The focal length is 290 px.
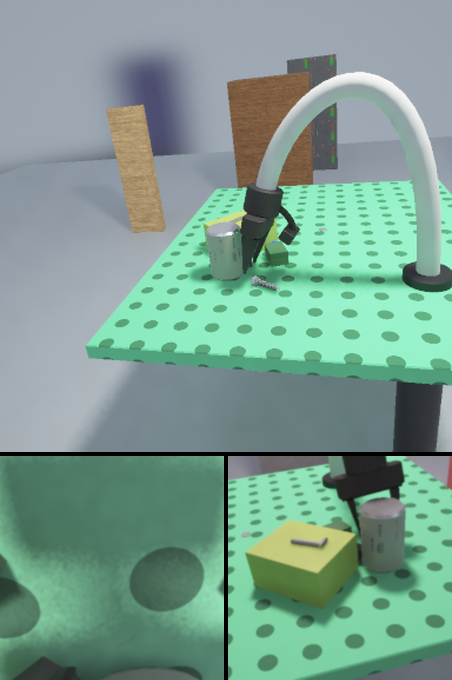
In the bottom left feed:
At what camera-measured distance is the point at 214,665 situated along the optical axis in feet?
0.41

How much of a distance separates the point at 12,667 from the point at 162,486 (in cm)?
9.0

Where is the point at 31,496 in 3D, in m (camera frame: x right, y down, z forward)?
(-0.022, -0.020, 0.085)

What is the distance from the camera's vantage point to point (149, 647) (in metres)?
0.12

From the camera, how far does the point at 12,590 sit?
0.329 ft

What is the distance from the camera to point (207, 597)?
106mm

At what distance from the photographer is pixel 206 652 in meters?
0.12

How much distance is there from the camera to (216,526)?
0.09 m

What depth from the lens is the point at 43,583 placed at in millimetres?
100

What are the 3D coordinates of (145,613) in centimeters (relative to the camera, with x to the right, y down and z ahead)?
(1.3, 1.7, 10.8)

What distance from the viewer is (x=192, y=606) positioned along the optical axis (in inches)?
4.25

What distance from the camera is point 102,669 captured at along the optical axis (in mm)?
122

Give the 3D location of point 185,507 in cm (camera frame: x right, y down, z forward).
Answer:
(2.3, -1.8, 8.9)
